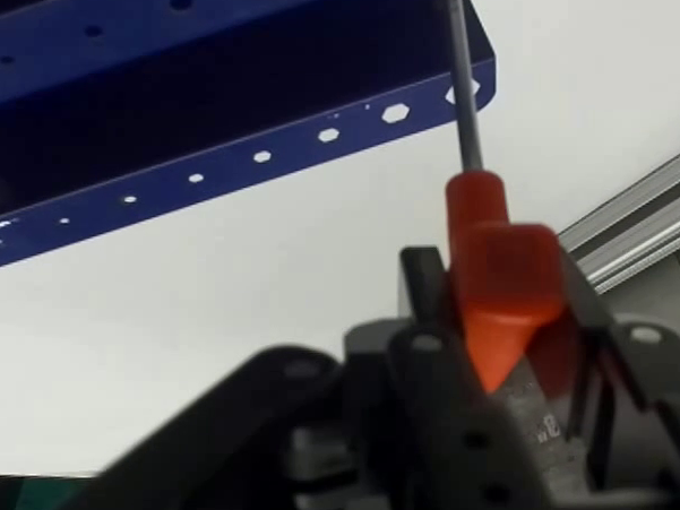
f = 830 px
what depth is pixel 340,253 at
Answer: 469 mm
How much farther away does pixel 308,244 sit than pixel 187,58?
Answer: 216 mm
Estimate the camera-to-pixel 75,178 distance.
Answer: 231 mm
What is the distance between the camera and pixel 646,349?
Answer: 122 mm
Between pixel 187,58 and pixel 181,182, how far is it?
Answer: 36 mm
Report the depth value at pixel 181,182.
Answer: 235 mm
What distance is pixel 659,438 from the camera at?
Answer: 101 mm
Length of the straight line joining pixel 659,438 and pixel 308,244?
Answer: 360 mm
